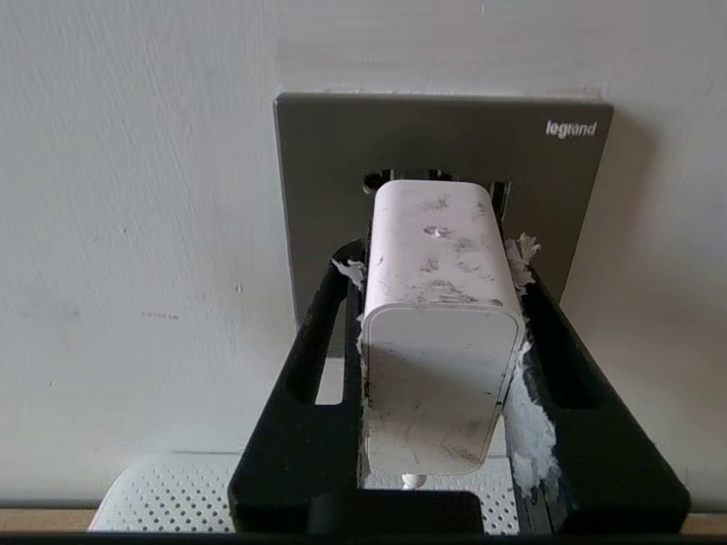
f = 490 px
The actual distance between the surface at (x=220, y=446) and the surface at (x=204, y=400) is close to 2.7 centimeters.
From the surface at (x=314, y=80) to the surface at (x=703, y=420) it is 18.8 centimeters.
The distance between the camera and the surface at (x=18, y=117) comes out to 14.0 centimeters.
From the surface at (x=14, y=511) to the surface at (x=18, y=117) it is 18.0 centimeters.
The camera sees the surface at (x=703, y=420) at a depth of 18.3 centimeters.
